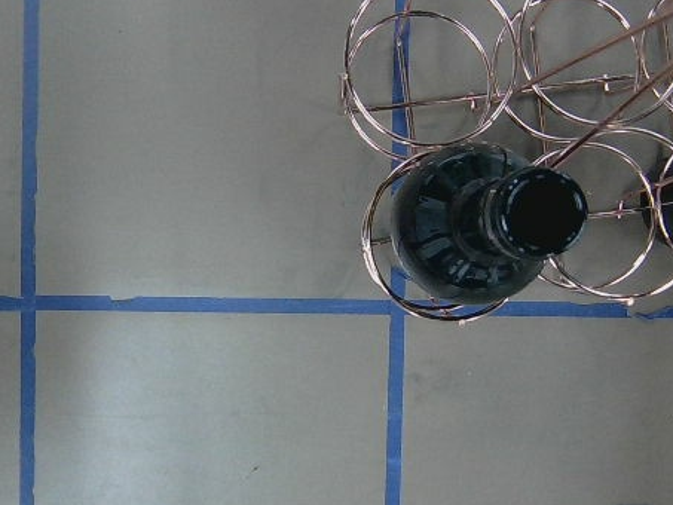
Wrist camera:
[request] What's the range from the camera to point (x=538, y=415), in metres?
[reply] 0.454 meters
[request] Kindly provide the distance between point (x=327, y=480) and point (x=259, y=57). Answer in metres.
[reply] 0.284 meters
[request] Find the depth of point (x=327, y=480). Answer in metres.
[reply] 0.457 meters
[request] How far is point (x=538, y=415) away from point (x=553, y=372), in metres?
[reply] 0.031 meters
